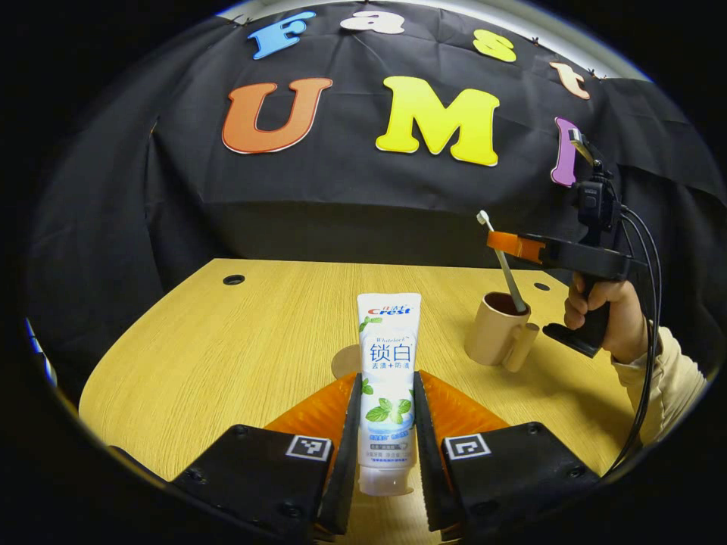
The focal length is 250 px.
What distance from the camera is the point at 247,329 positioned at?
0.352 metres

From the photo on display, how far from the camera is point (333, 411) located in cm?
9.7

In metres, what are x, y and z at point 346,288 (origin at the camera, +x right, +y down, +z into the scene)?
(-0.037, 0.039, 0.514)

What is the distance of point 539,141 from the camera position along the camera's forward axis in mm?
504

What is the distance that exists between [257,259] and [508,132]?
0.840 m

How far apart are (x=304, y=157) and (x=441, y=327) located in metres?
0.527

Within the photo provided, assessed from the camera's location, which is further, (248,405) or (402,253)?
(402,253)

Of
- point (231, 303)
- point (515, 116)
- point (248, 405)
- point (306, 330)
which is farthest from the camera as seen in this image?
point (515, 116)

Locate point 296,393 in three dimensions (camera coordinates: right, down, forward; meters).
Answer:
(-0.083, 0.159, 0.245)

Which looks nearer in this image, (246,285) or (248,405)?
(248,405)

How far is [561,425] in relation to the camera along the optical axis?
0.160 m

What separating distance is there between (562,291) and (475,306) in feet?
1.144

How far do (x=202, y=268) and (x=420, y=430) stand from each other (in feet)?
2.257

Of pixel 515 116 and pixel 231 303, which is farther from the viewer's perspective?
pixel 515 116

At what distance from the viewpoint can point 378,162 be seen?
0.545 metres

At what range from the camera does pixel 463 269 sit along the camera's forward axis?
670mm

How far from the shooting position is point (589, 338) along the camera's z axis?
15.1cm

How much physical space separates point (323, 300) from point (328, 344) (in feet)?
0.443

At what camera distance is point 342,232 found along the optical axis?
23.94 inches

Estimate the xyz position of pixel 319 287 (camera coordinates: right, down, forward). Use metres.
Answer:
(-0.095, 0.035, 0.510)

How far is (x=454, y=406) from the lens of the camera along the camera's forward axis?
92mm

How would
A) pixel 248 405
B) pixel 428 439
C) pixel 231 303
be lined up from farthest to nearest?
pixel 231 303, pixel 248 405, pixel 428 439

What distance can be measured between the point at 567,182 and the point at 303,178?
811 mm
